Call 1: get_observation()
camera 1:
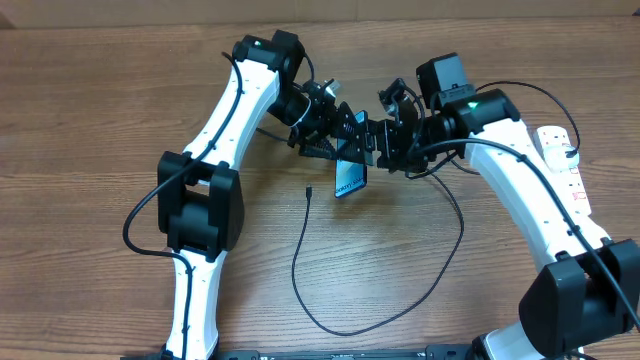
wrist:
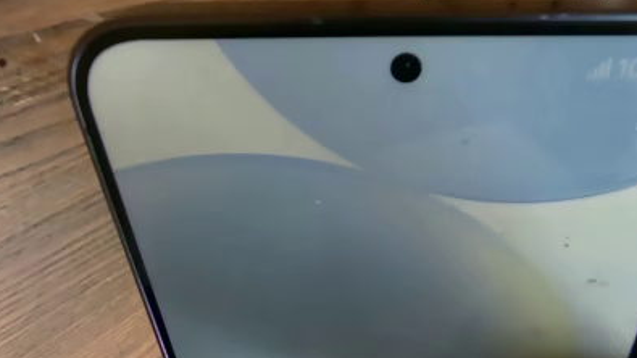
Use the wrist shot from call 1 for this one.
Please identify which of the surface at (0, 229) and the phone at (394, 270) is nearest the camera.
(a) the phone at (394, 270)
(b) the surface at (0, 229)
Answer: a
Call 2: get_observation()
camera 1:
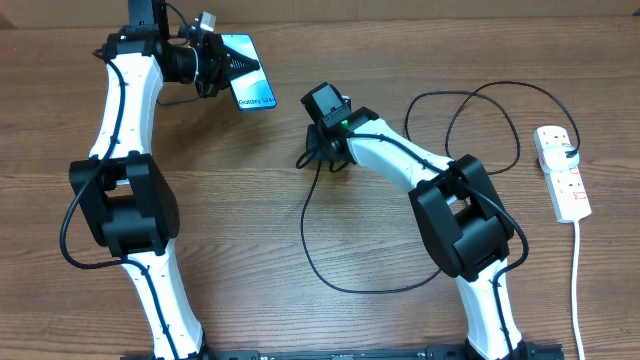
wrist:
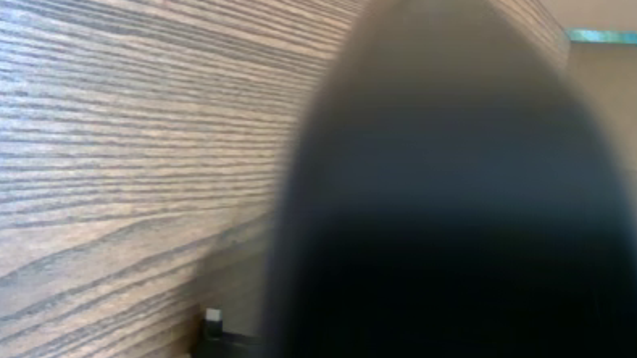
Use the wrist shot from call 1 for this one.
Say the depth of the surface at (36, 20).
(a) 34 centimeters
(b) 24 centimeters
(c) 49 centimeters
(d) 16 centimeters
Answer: d
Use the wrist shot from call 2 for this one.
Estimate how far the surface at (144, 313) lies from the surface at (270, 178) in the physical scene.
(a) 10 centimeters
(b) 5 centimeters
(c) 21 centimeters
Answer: a
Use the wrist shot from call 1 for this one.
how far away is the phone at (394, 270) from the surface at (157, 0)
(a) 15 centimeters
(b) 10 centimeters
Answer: a
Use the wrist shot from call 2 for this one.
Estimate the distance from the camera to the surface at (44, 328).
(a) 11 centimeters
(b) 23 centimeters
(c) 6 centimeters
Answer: b
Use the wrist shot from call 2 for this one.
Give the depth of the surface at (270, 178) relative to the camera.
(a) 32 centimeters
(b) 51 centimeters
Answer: a
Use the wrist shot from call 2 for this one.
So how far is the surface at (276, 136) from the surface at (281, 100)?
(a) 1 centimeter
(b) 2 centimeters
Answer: b
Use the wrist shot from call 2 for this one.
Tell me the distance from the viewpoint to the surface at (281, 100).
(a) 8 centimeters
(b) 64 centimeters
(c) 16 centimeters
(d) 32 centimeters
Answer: d
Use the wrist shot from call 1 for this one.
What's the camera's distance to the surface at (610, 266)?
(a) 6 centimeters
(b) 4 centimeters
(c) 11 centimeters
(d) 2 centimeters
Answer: a
